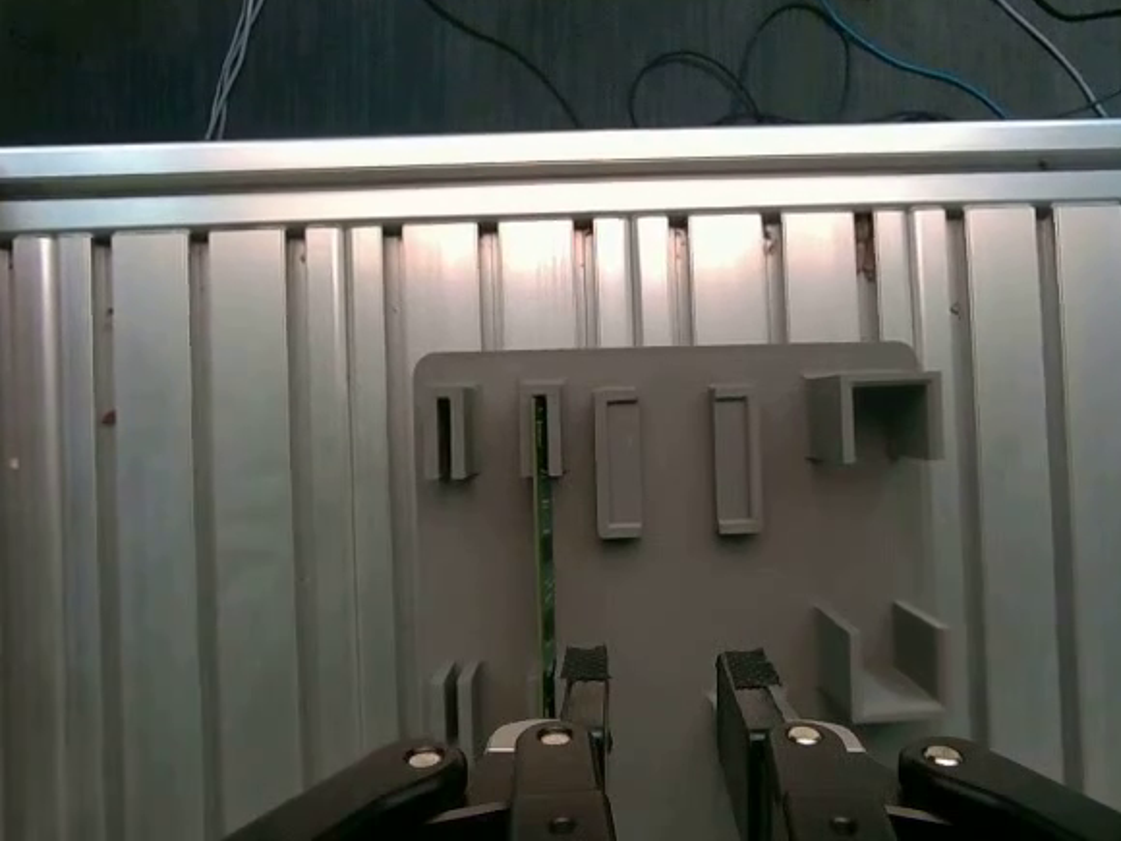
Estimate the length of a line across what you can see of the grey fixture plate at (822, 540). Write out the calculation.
True size ~ 20.9 cm
Edges: (412, 597), (924, 589)
Apparent size = sqrt((924 - 412)**2 + (597 - 589)**2) = 512 px
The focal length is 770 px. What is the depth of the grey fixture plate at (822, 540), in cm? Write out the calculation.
Depth = focal length * true size / apparent size = 770 * 20.9 / 512 = 31.4 cm
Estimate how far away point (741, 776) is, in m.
0.120
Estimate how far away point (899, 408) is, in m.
0.300
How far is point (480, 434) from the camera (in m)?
0.308
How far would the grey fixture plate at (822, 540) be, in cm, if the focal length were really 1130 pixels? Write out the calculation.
Depth = focal length * true size / apparent size = 1130 * 20.9 / 512 = 46.1 cm
